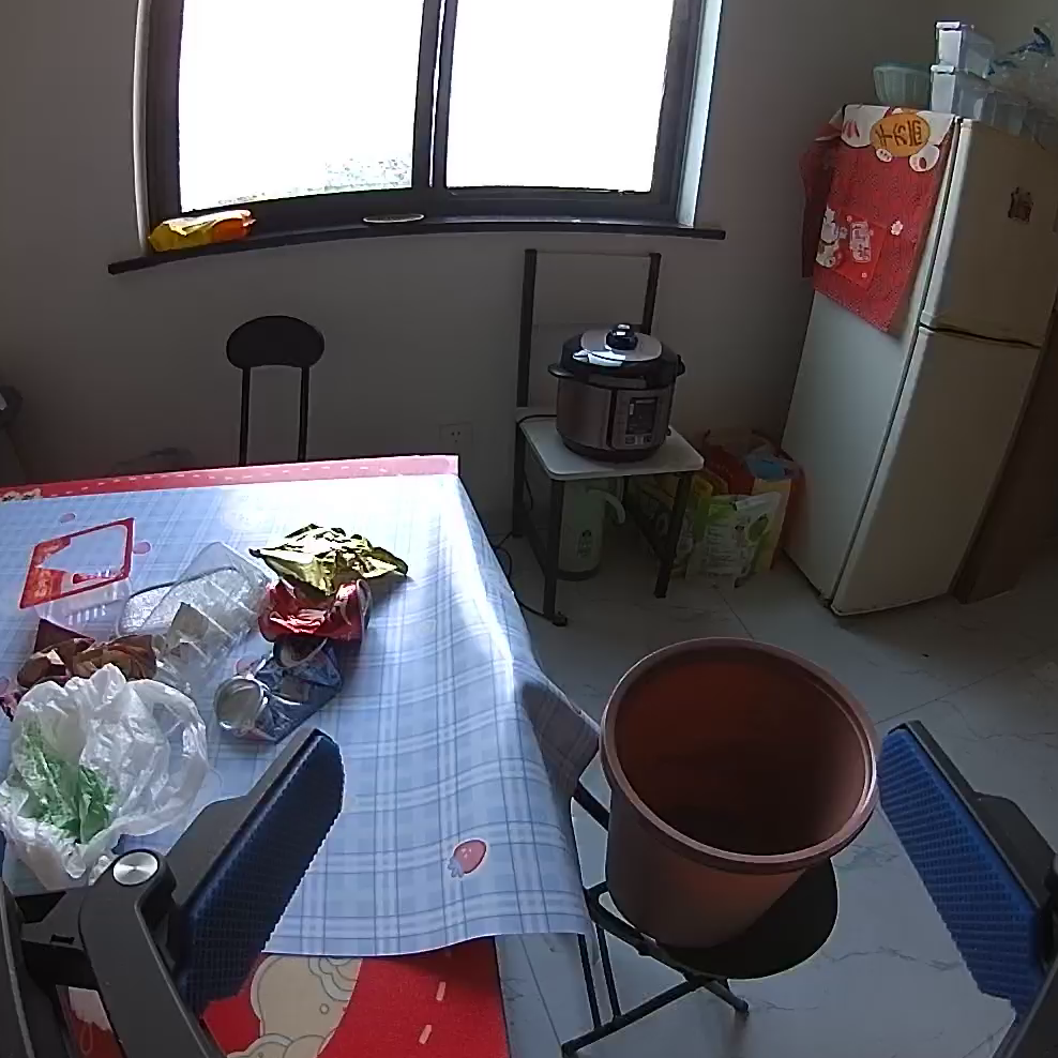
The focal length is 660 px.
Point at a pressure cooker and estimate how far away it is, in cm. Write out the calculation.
Position in the image: (617, 376)
Edges: (594, 458), (628, 324)
Size in pixels = √((628 − 594)² + (458 − 324)²) = 138 px
Real size ≈ 32.4 cm
Distance = focal length × real size / size in pixels = 660 × 32.4 / 138 = 155.0 cm
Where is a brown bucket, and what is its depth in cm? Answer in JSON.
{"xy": [742, 762], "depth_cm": 70.4}
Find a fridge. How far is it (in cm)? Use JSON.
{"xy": [903, 419], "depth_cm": 146.4}
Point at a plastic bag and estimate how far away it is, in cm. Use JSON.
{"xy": [111, 757], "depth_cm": 33.6}
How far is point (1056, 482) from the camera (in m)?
1.77
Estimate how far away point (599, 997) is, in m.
0.91
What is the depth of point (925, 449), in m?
1.53
